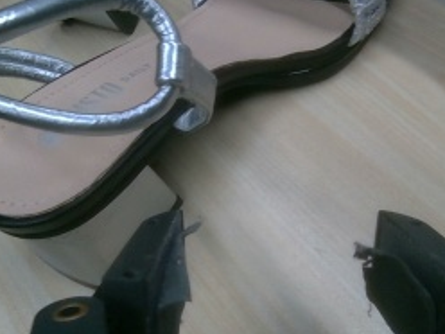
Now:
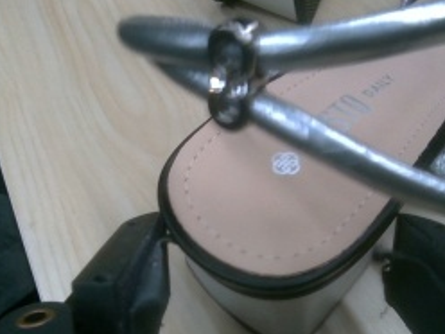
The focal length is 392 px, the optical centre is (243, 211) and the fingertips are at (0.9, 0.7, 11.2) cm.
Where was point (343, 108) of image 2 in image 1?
[101, 93]
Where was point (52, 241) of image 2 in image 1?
out of view
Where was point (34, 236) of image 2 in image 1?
out of view
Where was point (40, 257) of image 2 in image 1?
out of view
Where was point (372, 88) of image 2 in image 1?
[129, 75]
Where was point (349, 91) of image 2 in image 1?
[109, 79]
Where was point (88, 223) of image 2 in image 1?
out of view
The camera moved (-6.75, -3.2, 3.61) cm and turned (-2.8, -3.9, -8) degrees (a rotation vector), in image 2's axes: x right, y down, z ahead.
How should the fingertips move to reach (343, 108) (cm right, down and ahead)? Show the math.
Same point in image 1: (101, 93)
Lens distortion: small
With the camera's turn undone = (101, 93) rotated by (2.8, 3.9, 8) degrees = (147, 58)
Parallax in x = 147 − 343 = -196 px
Pixels from centre = 147 − 243 = -96 px
Depth = (focal length × move right − pixels from centre × move ahead) ÷ parallax = (392 × (-6.75) − (-96) × 3.61) ÷ (-196) = (-2646 − (-346.56)) ÷ (-196) = -2299.44 ÷ (-196) = 11.7 cm
Right of the camera = (x − centre x) × depth ÷ focal length = (343 − 243) × 11.7 ÷ 392 = 3.0 cm
Down from the camera = (y − centre y) × depth ÷ focal length = (108 − 211) × 11.7 ÷ 392 = -3.1 cm
From the fingertips = (right, down, depth) − fingertips = (3.0, -3.1, 11.7) − (0.9, 0.7, 11.2) = (2.1, -3.8, 0.5) cm
If I closed now, would that point be between the fingertips? no
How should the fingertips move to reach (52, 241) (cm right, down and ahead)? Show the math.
Same point in image 1: out of view, so can't triangulate
Estimated depth ≈ 14.9 cm
Right of the camera = (x − centre x) × depth ÷ focal length = (52 − 243) × 14.9 ÷ 392 = -7.3 cm
Down from the camera = (y − centre y) × depth ÷ focal length = (241 − 211) × 14.9 ÷ 392 = 1.1 cm
From the fingertips = (right, down, depth) − fingertips = (-7.3, 1.1, 14.9) − (0.9, 0.7, 11.2) = (-8.2, 0.4, 3.7) cm
If I closed now, would that point be between the fingertips? no
